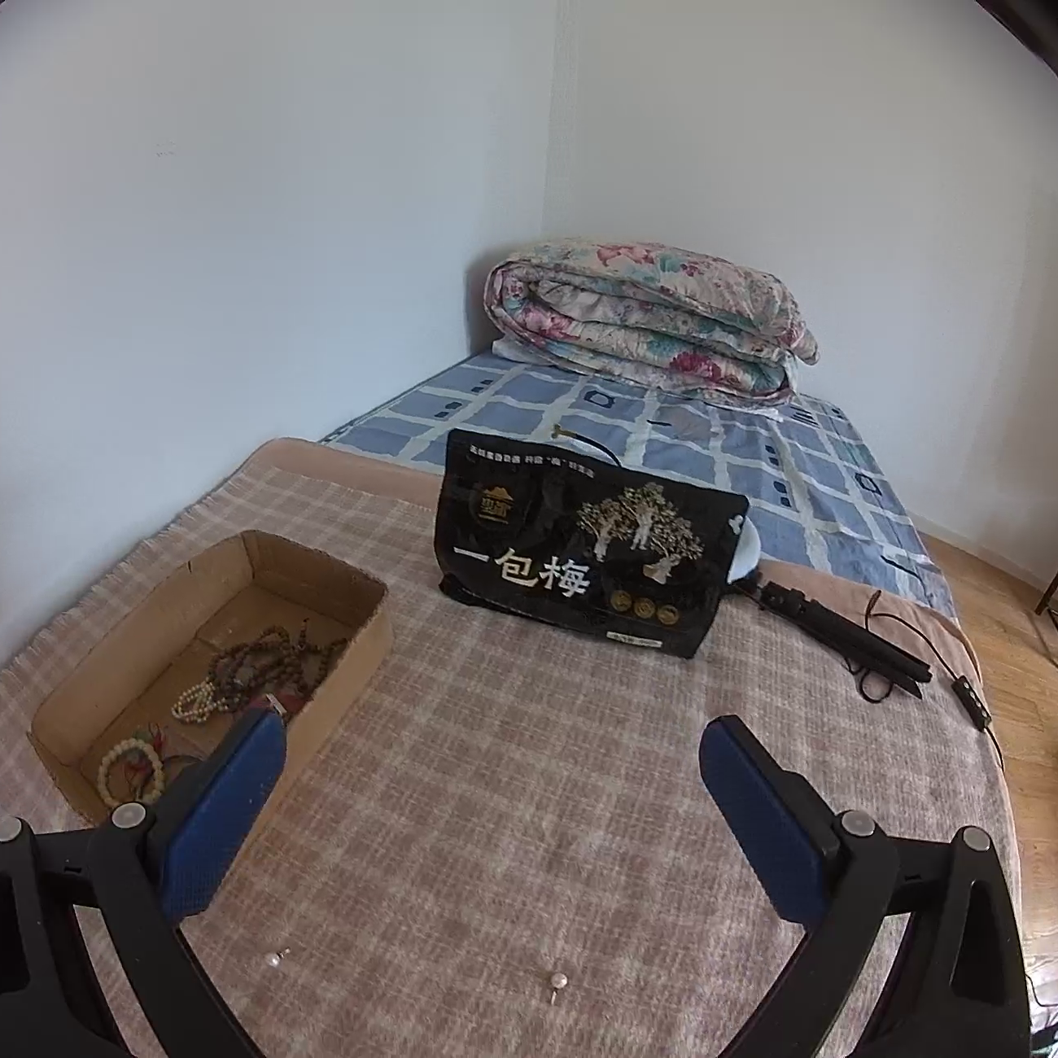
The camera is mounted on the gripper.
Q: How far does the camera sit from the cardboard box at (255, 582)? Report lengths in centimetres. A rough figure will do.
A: Approximately 43 centimetres.
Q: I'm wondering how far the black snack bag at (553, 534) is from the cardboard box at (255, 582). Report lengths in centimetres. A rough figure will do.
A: About 27 centimetres apart.
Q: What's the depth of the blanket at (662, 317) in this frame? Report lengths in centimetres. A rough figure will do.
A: About 93 centimetres from the camera.
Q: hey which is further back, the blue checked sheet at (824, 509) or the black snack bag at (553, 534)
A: The blue checked sheet is further.
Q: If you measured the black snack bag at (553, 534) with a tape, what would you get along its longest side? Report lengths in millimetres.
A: About 235 millimetres, I think.
